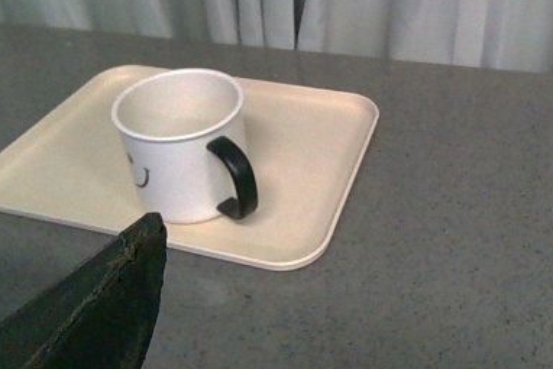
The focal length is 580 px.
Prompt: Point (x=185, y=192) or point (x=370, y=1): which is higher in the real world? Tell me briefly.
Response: It's point (x=370, y=1).

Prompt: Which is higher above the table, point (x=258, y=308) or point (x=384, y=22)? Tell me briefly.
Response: Point (x=384, y=22) is higher.

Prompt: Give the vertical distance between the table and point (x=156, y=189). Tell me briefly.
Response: Its height is 1.5 in.

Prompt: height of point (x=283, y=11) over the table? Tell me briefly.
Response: Its height is 2.2 in.

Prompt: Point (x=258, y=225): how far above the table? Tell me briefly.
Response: It's 0.0 in up.

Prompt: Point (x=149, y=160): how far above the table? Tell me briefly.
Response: It's 2.6 in up.

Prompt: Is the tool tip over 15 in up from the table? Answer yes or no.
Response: no

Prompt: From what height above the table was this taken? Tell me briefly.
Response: It's 12.4 in up.

